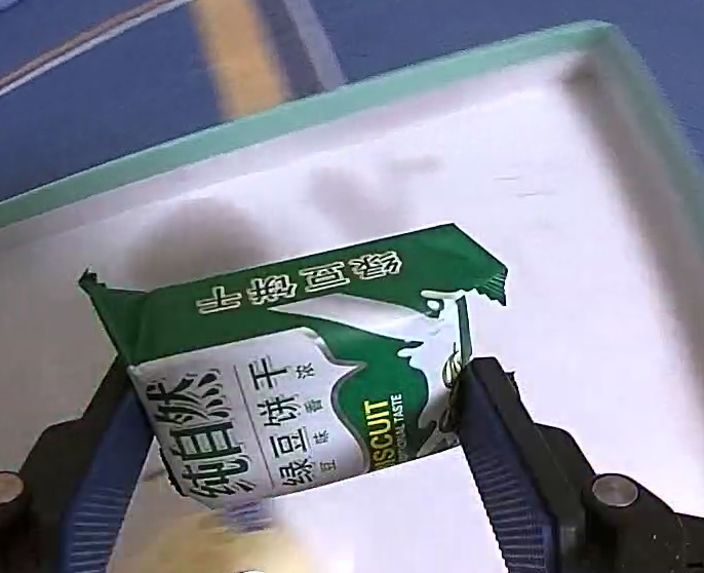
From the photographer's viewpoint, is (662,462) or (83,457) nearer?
(83,457)

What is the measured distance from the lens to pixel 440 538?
0.191 meters

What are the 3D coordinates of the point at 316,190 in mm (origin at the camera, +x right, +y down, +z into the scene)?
(-13, -36, 236)

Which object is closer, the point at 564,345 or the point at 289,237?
the point at 564,345

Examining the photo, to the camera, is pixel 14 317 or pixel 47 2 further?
pixel 47 2

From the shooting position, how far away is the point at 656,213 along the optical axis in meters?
0.207

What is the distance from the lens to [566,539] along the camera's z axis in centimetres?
7.4

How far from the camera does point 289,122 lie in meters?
0.223

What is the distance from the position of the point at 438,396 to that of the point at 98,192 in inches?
6.89

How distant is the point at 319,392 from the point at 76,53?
0.263m

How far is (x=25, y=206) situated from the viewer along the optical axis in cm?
23.0

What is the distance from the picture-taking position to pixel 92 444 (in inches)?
3.42

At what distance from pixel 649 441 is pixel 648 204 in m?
0.083

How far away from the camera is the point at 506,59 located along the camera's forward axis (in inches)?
8.51

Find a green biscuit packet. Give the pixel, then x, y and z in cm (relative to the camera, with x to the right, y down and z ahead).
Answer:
[302,379], at (-0.8, 1.6, 10.8)

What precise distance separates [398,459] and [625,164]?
6.07 inches

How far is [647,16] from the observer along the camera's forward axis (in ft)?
0.781

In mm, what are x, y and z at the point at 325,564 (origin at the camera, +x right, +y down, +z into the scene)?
(-7, 92, 193)
